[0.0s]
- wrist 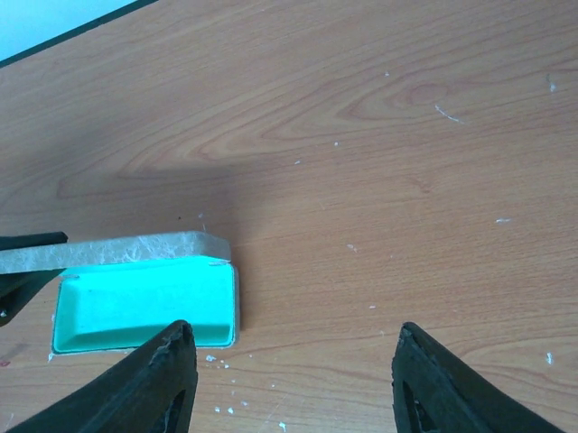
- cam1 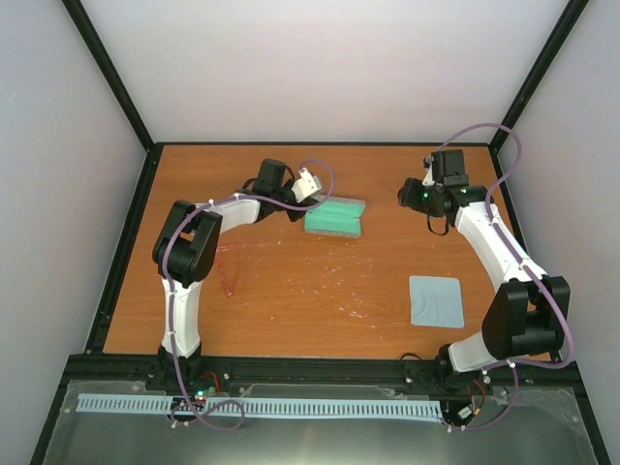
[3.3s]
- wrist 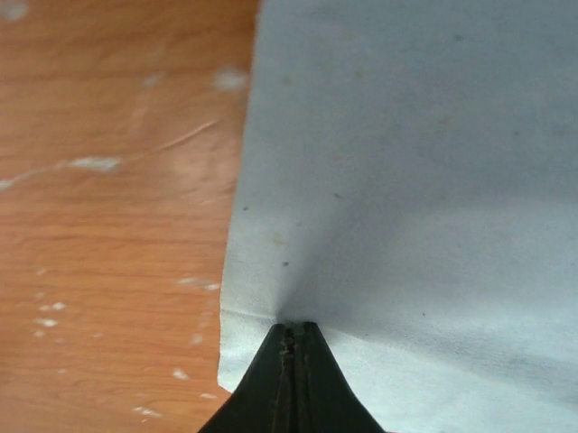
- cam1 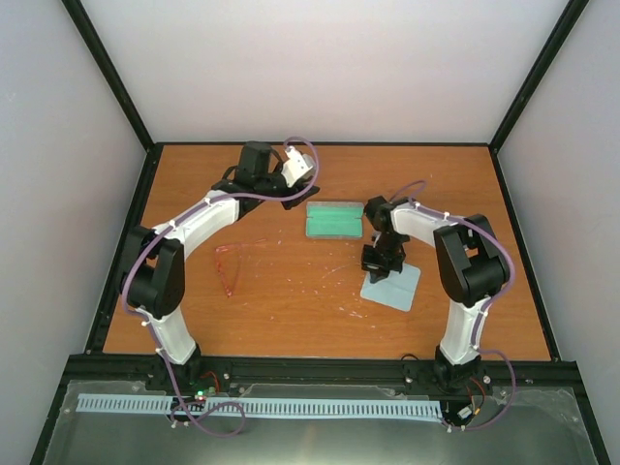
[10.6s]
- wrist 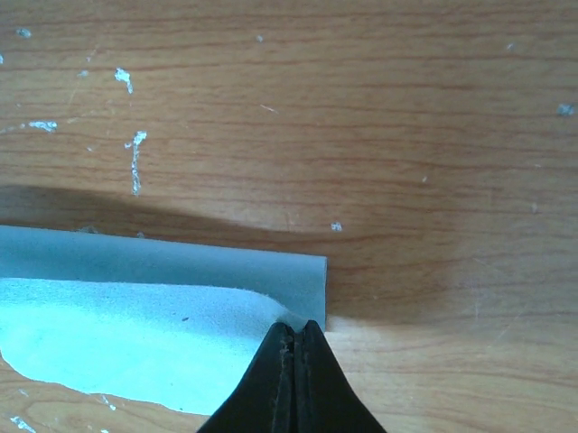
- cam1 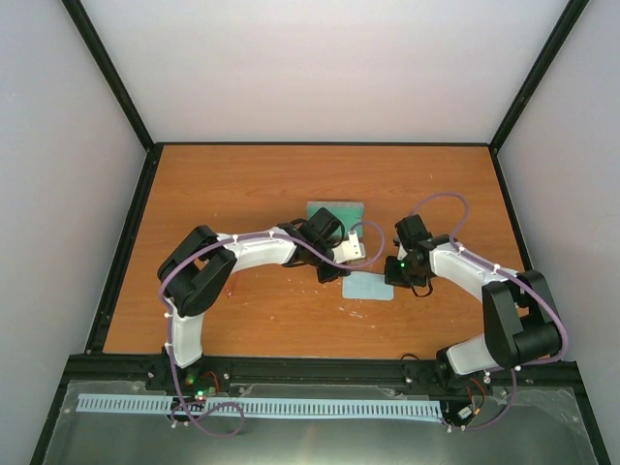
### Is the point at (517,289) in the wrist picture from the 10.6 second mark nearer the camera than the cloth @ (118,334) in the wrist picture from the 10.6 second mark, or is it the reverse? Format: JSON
{"answer": "point at (517,289) in the wrist picture from the 10.6 second mark"}

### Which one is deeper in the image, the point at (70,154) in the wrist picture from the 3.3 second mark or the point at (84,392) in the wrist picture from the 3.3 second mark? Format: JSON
{"answer": "point at (84,392) in the wrist picture from the 3.3 second mark"}

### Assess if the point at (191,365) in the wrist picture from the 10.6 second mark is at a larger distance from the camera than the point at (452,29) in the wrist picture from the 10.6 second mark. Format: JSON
{"answer": true}

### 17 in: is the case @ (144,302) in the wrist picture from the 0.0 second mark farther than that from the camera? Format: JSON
{"answer": false}

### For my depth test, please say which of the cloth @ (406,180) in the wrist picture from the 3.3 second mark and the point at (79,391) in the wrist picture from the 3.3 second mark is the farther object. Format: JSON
{"answer": "point at (79,391) in the wrist picture from the 3.3 second mark"}

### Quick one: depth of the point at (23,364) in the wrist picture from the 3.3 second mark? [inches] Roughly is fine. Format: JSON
{"answer_in": 6}

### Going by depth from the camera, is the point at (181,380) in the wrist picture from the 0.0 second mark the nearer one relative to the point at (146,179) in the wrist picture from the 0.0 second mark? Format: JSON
{"answer": true}

